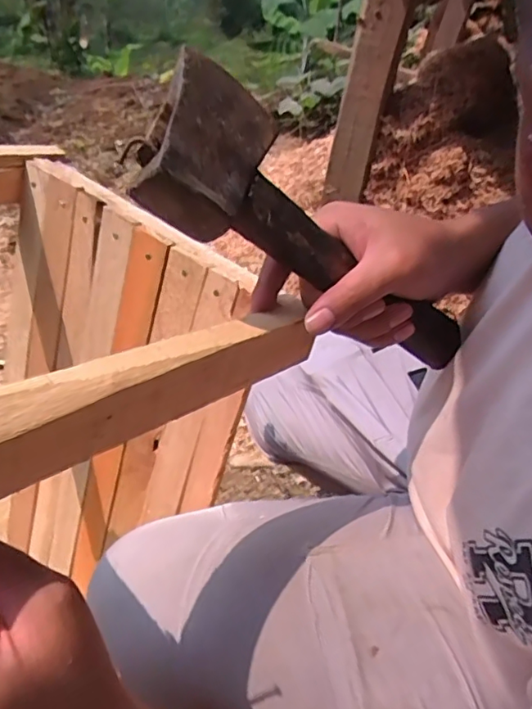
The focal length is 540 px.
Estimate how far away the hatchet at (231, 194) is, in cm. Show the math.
Endpoints: (142, 141), (461, 340)
Actual size ≈ 24.5 cm
Apparent size = sqrt((461 - 142)^2 + (340 - 141)^2) = 376 px
Distance = focal length * actual size / apparent size = 540 * 24.5 / 376 = 35.2 cm
